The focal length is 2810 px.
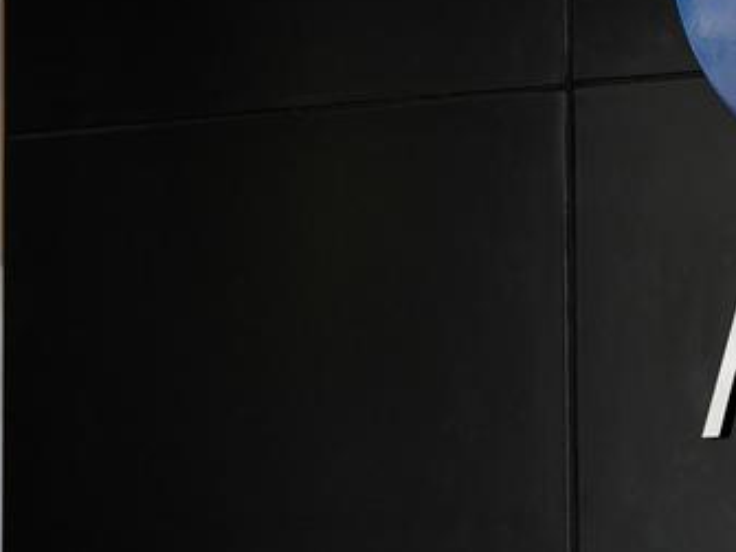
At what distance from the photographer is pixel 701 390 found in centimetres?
391

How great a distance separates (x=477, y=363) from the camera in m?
4.14

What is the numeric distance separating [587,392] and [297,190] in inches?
23.7

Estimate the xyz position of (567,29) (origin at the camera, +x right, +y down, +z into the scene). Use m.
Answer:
(0.29, -0.36, 4.07)

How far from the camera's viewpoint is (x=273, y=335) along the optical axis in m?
4.34

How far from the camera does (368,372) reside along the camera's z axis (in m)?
4.24

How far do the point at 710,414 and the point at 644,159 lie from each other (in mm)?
377

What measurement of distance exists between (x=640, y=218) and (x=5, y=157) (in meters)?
1.22

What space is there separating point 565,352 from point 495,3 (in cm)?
53

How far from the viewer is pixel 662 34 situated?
3971mm

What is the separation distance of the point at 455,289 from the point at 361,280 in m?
0.17

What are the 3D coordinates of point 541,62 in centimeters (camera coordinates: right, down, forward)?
(25, -31, 409)

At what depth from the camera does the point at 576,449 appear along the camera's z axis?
403cm

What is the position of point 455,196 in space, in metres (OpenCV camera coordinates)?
(0.13, -0.12, 4.18)

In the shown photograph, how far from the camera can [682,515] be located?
3911mm

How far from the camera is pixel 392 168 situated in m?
4.24

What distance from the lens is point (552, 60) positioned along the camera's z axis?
161 inches

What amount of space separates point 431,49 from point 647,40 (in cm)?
37
